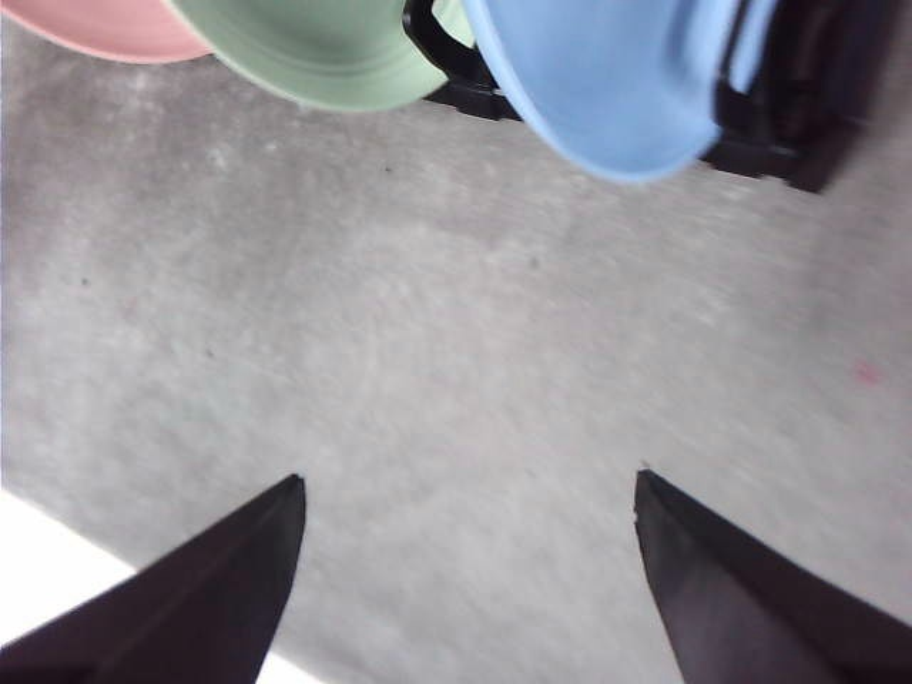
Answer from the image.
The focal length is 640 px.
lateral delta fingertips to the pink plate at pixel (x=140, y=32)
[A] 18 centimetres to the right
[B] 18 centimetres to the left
B
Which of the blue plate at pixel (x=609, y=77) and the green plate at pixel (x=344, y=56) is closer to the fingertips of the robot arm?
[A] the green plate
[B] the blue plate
B
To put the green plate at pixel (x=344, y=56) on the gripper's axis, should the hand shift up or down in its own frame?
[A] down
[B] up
B
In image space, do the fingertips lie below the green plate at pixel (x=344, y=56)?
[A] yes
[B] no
A
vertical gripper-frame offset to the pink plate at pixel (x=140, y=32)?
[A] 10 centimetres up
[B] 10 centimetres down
A
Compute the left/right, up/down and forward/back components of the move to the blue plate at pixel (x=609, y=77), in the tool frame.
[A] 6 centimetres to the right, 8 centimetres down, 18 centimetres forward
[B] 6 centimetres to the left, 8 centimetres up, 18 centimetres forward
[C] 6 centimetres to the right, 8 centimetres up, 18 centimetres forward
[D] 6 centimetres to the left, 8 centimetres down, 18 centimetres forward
C
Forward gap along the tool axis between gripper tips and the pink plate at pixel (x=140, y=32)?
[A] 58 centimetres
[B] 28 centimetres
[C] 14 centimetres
B
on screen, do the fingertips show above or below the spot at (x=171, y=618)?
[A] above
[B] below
A
